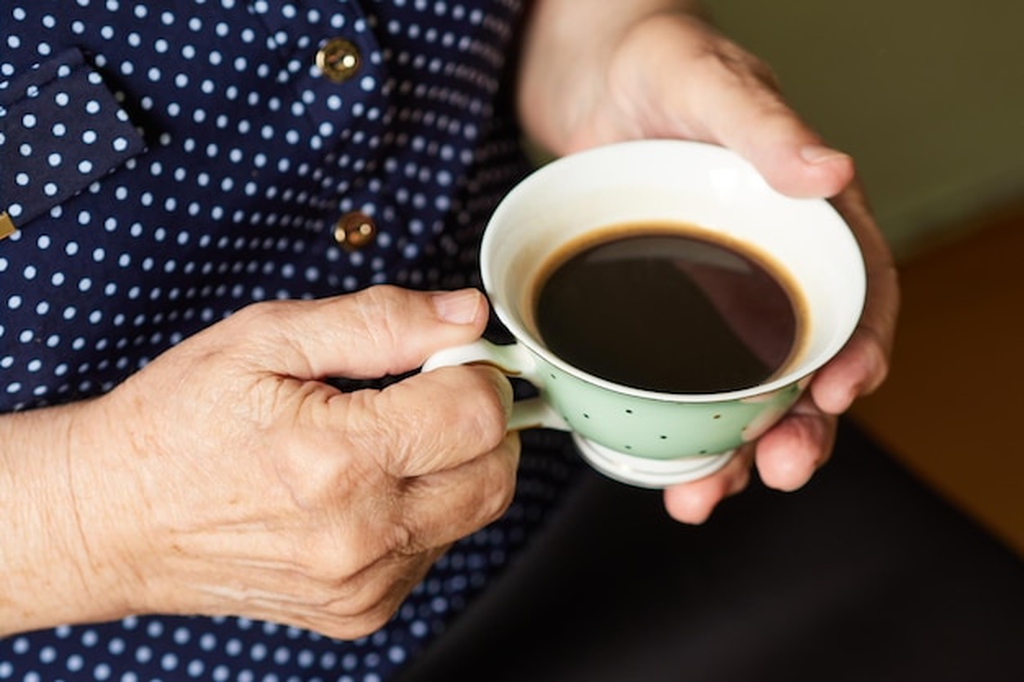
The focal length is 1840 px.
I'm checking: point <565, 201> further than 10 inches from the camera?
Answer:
Yes.
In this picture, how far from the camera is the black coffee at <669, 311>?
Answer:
18.5 inches, roughly.
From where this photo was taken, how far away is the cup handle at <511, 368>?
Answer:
17.1 inches.
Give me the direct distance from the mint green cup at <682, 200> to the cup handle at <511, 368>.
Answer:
Close to 3.1 inches.
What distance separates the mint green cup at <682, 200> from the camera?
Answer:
19.0 inches from the camera.
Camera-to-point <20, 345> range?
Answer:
About 17.3 inches.
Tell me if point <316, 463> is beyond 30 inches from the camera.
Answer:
No.
